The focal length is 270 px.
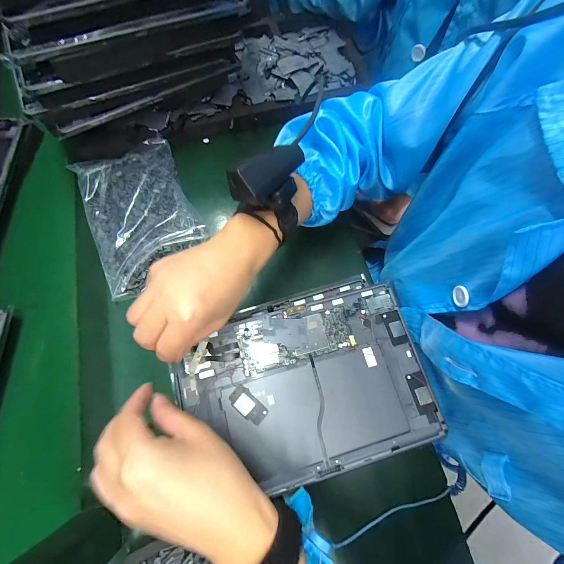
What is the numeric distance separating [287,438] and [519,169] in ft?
0.968

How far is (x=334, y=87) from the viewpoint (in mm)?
458

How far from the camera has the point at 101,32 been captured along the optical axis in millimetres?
274

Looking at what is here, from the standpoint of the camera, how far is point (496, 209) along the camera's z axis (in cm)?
20.9

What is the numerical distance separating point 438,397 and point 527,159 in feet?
0.750

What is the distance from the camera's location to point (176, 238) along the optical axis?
0.369m

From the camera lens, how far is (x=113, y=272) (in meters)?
0.359

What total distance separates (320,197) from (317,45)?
14.71 inches

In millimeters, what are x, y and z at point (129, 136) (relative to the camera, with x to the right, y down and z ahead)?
(-231, -222, 411)

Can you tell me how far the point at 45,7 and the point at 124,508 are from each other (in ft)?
1.378

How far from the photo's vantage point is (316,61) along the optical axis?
0.460 meters

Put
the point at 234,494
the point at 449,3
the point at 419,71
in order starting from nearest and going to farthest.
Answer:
the point at 234,494 < the point at 419,71 < the point at 449,3

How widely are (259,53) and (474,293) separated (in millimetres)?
500

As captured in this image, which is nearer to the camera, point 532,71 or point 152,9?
point 532,71

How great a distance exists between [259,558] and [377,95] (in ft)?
1.284

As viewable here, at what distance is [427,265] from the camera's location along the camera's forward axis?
10.94 inches

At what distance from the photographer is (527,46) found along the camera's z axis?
17.3 centimetres

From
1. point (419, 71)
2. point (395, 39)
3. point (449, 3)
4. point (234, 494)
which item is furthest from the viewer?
point (395, 39)

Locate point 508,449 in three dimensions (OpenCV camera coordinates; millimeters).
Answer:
(183, 136, 218)

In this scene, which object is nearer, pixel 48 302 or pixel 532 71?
pixel 532 71

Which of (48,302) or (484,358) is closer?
(484,358)

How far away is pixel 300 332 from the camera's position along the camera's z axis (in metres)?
0.293

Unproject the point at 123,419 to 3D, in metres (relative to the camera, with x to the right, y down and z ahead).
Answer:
(-0.116, 0.100, 0.198)
